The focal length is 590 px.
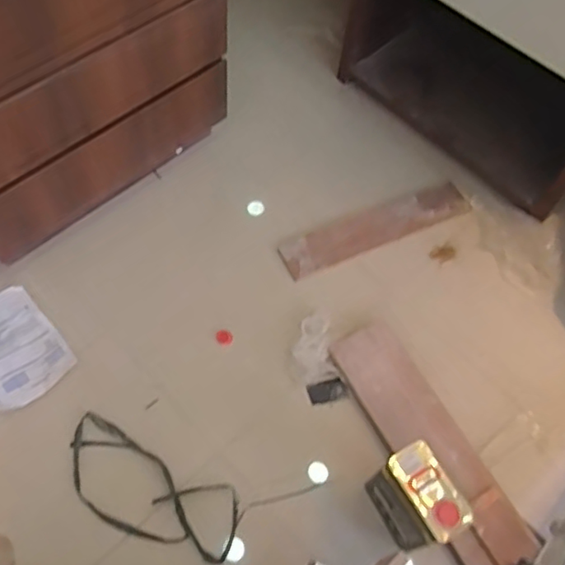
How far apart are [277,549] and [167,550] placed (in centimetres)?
22.9

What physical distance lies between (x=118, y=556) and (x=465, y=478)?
0.767 m

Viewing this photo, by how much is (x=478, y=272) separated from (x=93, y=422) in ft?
3.487

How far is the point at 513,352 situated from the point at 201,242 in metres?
0.885

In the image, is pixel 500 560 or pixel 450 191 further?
pixel 450 191

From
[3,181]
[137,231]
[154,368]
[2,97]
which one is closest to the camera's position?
[2,97]

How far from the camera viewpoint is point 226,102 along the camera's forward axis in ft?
5.513

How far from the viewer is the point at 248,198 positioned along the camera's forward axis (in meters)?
1.649

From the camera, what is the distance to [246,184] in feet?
5.461

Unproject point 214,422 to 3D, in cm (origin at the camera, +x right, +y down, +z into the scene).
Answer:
(-15.7, 32.4, 136.1)

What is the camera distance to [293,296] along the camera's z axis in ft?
4.977

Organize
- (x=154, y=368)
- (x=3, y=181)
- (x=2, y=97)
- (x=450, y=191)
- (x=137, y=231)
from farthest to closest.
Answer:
(x=450, y=191) → (x=137, y=231) → (x=154, y=368) → (x=3, y=181) → (x=2, y=97)

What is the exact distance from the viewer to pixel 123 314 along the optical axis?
57.54 inches

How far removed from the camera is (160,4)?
1216 mm

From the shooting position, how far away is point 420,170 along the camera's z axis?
1786mm

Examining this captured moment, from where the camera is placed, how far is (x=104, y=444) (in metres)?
1.303

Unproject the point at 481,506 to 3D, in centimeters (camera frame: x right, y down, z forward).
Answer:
(43.3, 48.7, 128.6)

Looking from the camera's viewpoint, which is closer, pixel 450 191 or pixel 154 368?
pixel 154 368

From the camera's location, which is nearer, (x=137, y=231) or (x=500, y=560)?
(x=500, y=560)

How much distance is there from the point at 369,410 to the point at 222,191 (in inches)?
28.17

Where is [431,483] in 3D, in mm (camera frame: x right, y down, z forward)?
(276, 372, 1090)

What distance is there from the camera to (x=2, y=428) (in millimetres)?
1306

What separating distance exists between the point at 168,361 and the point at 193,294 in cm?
18.4
